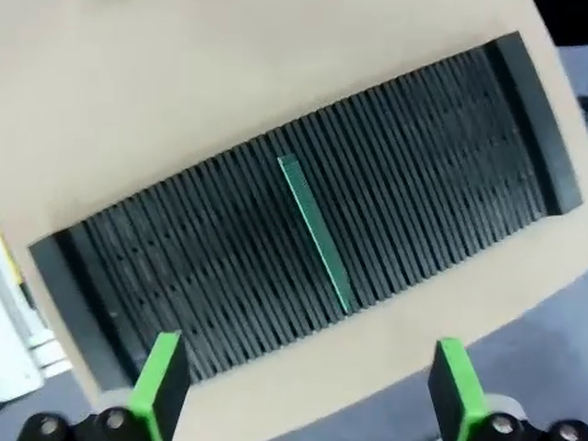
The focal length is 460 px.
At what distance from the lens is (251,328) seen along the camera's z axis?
38.8cm

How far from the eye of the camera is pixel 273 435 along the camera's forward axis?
422 millimetres

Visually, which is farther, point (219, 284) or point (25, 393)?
point (25, 393)

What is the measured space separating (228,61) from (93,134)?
0.141 m

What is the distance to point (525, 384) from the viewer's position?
1.466 m

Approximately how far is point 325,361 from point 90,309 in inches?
8.67

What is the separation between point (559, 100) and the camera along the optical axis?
417 millimetres

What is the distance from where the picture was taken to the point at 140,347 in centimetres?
37.8

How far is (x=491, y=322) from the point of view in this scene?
17.11 inches

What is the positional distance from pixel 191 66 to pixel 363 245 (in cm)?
22.1

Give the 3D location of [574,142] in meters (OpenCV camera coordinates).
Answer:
(0.305, -0.085, 0.423)

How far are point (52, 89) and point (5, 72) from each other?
6.1cm

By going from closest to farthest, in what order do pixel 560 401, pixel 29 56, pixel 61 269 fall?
pixel 61 269 → pixel 29 56 → pixel 560 401

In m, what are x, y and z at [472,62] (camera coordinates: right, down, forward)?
(0.167, -0.149, 0.386)

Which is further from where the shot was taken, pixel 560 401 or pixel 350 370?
pixel 560 401

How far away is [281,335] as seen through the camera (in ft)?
1.286

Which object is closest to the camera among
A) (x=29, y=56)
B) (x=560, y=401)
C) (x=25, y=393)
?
(x=29, y=56)

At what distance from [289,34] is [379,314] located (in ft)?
0.900

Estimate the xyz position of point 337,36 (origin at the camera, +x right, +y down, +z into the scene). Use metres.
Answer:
(0.040, -0.170, 0.394)

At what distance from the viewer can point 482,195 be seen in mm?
397

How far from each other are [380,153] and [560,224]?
0.743ft

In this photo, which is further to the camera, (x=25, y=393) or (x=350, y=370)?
(x=25, y=393)

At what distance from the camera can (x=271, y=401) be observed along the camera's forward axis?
417mm
